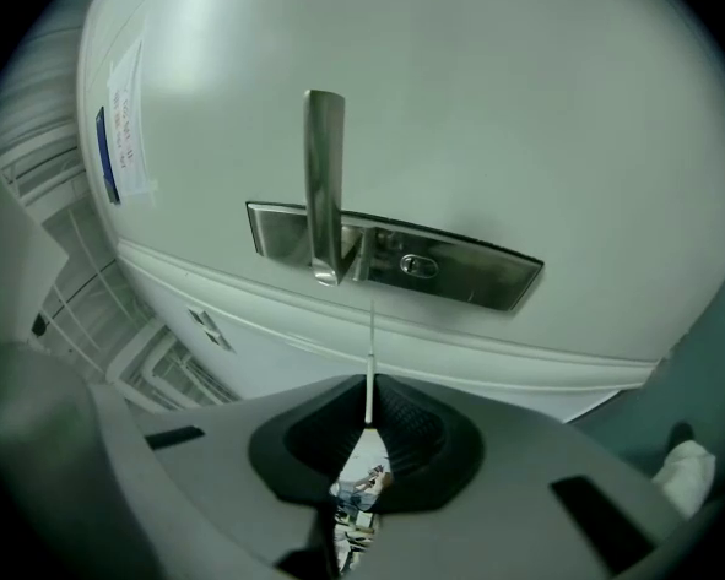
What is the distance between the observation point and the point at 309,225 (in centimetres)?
11.1

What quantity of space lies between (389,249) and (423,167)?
0.249 ft

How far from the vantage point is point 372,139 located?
12.0 cm

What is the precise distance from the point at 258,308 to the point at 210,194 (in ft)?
0.616

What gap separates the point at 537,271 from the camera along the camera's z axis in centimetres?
14.1

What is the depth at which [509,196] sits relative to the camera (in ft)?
0.382

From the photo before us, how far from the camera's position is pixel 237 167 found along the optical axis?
0.517 feet

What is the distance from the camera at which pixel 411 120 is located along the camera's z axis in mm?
104

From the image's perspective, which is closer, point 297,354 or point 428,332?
point 428,332

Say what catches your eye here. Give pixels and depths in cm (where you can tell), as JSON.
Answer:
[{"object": "key", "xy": [371, 369]}, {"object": "door lock", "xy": [415, 266], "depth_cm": 17.1}]

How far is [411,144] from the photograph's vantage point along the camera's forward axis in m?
0.116

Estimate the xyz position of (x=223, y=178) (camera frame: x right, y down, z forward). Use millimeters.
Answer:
(-164, -128, 169)

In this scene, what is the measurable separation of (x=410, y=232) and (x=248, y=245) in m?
0.207

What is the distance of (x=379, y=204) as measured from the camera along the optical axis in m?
0.153

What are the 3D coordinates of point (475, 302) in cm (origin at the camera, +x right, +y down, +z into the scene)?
(12.3, 1.4, 18.1)

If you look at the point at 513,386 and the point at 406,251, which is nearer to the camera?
the point at 406,251

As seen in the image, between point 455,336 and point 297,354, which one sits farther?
point 297,354

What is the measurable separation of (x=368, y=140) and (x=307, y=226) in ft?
0.311
